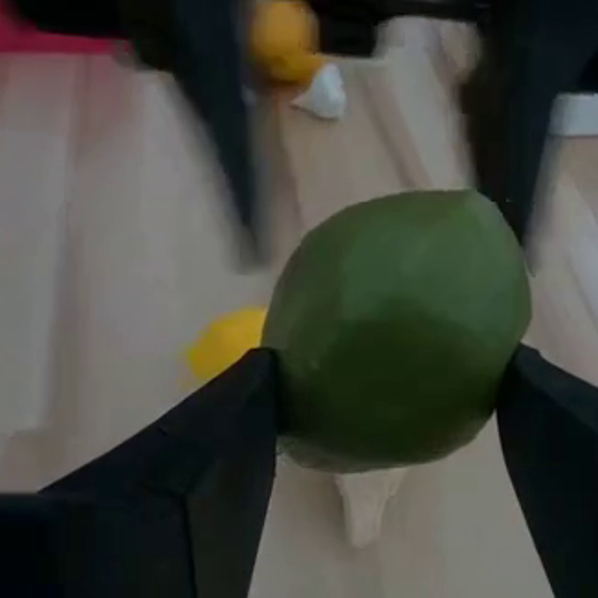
Before I pick it up, is the green oval fruit at <397, 320> wider than 9 cm? True or false?
False
